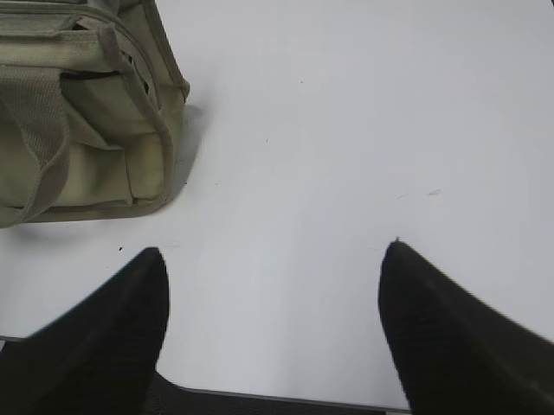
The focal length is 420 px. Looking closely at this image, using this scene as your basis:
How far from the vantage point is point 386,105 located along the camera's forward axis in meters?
0.453

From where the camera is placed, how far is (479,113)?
43.7 centimetres

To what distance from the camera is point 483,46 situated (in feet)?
1.627

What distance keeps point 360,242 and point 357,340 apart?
82mm

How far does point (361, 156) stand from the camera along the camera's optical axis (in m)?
0.416

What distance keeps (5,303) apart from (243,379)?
0.211 meters

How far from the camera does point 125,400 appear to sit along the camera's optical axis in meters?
0.091

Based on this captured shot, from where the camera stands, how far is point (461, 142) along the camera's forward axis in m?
0.418

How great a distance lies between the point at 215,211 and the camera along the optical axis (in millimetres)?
391

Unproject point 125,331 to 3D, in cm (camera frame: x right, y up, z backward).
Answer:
(-3.2, -3.0, -9.1)

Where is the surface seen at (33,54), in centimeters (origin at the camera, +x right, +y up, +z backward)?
(-14.6, 8.2, -25.5)

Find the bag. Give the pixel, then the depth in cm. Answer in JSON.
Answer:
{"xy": [87, 113], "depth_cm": 31.3}

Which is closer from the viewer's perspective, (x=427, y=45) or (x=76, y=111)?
(x=76, y=111)

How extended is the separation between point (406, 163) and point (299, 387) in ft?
0.734

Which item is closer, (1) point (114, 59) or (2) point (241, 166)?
(1) point (114, 59)

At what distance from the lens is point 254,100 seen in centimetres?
47.0

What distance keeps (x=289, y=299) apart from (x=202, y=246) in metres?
0.090
